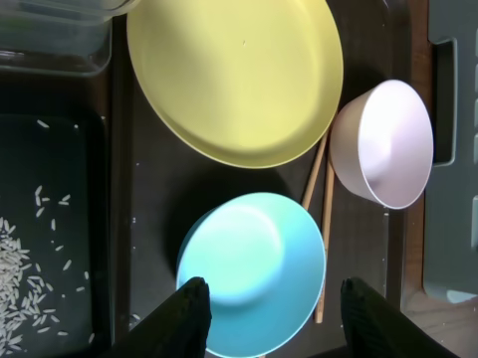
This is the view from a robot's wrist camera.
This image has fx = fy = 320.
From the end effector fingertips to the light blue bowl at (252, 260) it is 7 in.
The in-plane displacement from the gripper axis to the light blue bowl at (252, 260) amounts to 1 in to the left and 4 in down.
